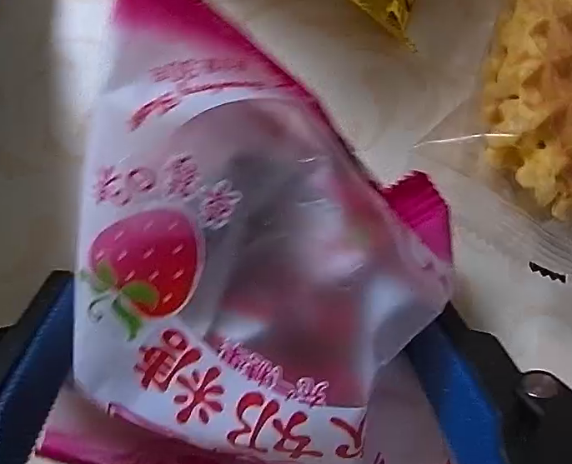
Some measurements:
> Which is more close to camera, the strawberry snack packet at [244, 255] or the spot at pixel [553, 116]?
The strawberry snack packet at [244, 255] is in front.
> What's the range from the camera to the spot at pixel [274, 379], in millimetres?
About 87 mm.
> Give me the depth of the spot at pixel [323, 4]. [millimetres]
The spot at pixel [323, 4] sits about 137 mm away.
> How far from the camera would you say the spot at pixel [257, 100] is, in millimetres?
About 79 mm.
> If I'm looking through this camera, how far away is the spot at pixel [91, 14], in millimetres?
Looks like 131 mm.
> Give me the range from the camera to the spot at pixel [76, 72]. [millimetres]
129 mm from the camera.
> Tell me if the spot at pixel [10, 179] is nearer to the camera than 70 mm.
no
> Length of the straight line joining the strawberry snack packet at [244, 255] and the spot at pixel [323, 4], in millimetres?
I get 89 mm.
